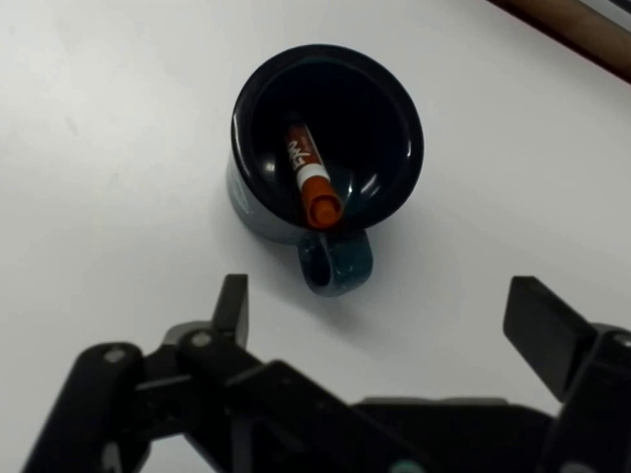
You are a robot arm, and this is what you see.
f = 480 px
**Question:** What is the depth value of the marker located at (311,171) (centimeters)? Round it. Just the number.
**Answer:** 25

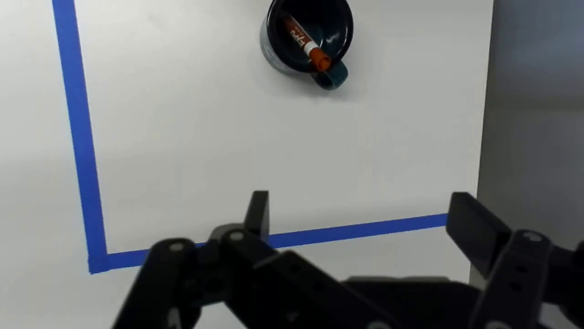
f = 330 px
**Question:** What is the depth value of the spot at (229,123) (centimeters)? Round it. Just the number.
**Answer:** 48

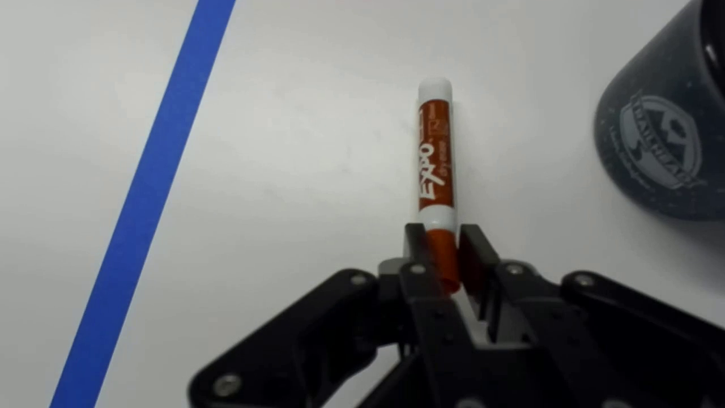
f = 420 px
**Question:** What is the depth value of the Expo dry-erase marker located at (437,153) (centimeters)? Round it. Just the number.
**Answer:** 19

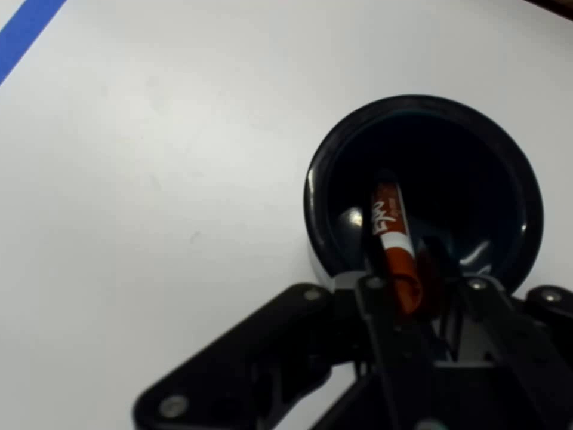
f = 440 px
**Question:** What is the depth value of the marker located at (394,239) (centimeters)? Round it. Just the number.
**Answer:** 19

